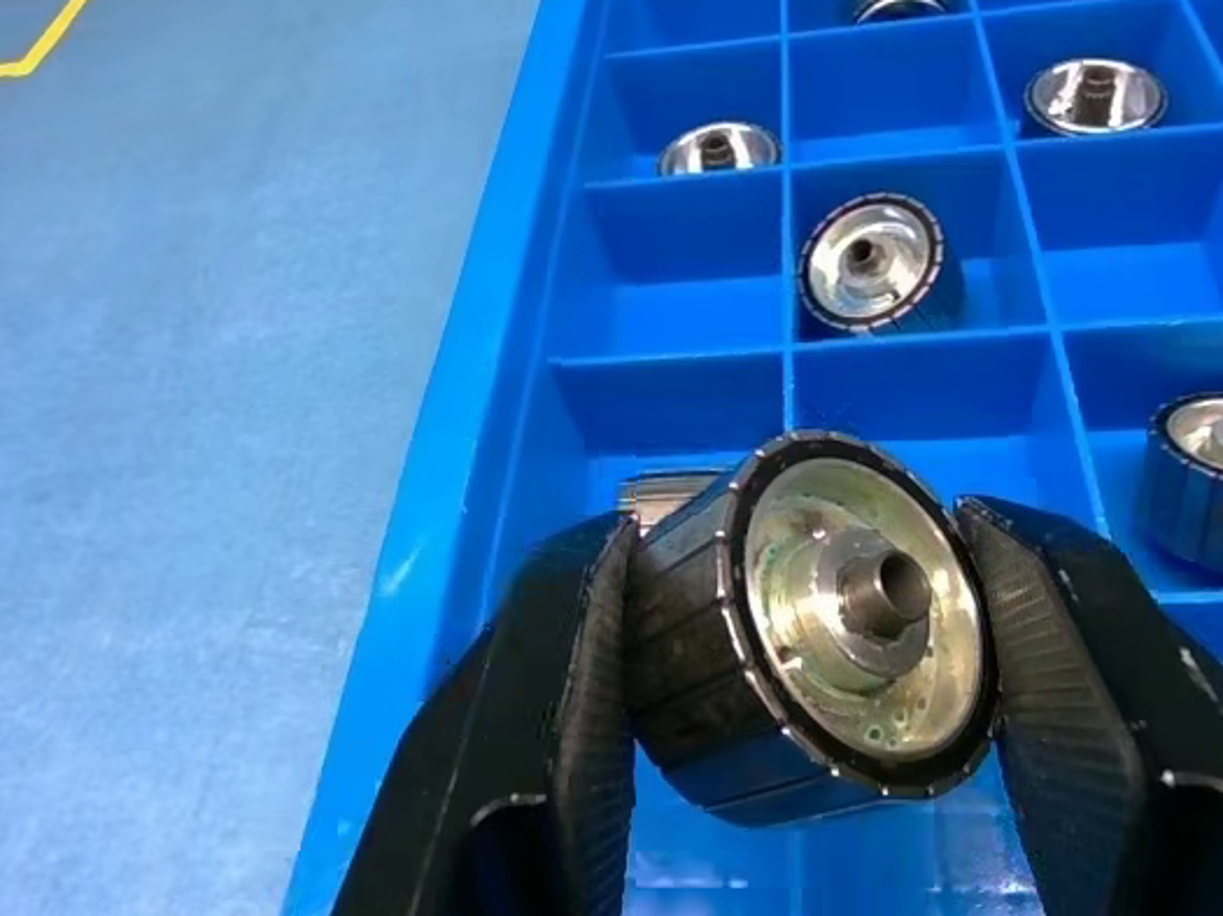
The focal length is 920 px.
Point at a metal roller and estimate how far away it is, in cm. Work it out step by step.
Position in the image: (811, 665)
Edges: (768, 443), (834, 812)
Size in pixels = sqrt((834 - 768)^2 + (812 - 443)^2) = 375 px
Real size: about 3.6 cm
Depth = focal length * real size / size in pixels = 920 * 3.6 / 375 = 8.8 cm
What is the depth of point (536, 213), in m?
0.176
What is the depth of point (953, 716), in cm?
8.9
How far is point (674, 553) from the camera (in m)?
0.092
